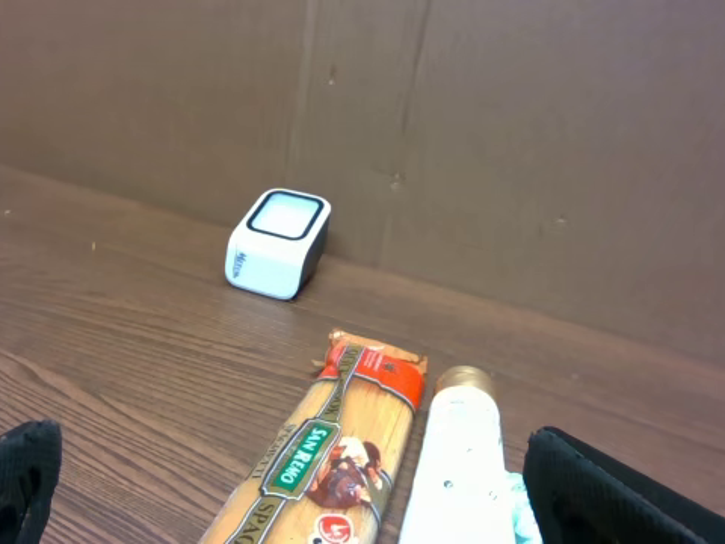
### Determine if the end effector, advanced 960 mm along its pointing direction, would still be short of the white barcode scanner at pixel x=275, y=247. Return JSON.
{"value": false}

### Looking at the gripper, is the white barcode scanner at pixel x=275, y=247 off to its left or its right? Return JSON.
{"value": "left"}

